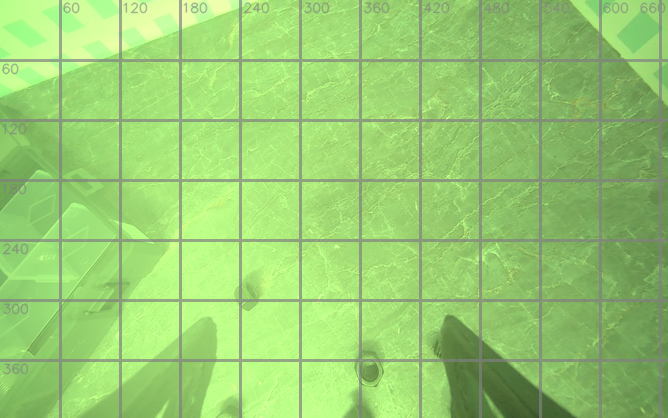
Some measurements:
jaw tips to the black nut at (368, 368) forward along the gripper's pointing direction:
0.049 meters
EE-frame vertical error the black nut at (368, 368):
Down by 0.111 meters
